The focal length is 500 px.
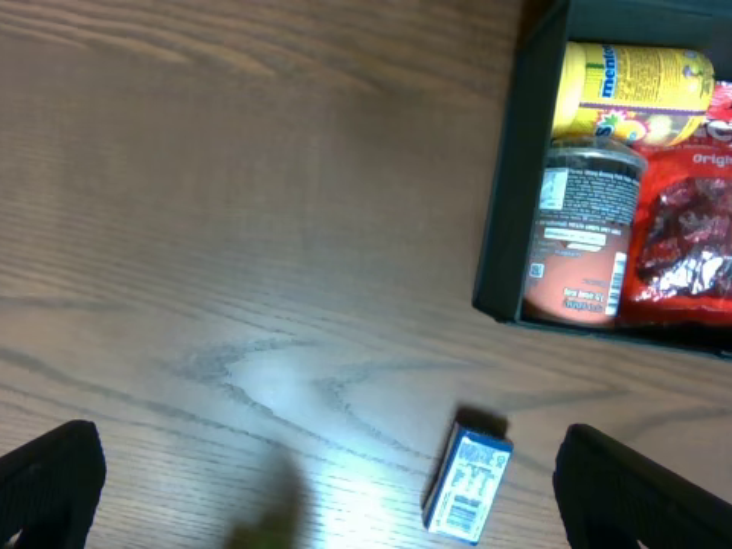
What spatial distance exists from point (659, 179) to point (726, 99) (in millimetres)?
66

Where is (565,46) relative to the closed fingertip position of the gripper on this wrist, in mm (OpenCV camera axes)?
(115, -157, 180)

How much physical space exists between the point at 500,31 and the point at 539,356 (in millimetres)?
229

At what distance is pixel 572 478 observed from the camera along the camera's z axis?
0.298 feet

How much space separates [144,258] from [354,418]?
0.194 meters

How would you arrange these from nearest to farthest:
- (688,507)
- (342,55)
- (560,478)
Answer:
(688,507) < (560,478) < (342,55)

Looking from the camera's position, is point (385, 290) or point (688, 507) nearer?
point (688, 507)

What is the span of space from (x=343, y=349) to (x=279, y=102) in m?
0.182

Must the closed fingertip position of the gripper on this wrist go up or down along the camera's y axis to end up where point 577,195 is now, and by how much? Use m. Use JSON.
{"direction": "up", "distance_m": 0.078}

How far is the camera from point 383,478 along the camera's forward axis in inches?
14.42

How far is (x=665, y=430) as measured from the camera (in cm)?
37.0

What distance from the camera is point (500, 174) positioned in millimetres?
351

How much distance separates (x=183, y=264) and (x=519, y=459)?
282 millimetres

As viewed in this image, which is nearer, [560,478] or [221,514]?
[560,478]

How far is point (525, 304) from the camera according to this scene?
0.298 metres

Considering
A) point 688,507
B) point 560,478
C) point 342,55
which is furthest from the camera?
point 342,55

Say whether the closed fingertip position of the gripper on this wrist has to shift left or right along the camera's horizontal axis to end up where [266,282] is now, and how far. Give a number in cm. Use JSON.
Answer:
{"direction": "left", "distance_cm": 6.4}

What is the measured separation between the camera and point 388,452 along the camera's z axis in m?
0.365

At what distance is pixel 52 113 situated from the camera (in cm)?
34.2

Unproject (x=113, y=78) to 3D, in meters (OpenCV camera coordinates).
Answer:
(-0.182, -0.142, 0.342)

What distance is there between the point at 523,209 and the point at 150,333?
0.270 m

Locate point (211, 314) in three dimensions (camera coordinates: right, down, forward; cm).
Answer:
(-11.4, 3.0, 35.5)

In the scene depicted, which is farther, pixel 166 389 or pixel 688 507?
pixel 166 389

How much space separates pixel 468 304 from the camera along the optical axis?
1.181 feet

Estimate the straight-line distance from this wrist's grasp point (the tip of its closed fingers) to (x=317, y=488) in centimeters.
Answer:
29.9

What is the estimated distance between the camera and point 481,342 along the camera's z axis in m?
0.362

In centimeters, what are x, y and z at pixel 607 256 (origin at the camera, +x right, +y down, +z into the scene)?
(13.5, -1.0, 28.9)
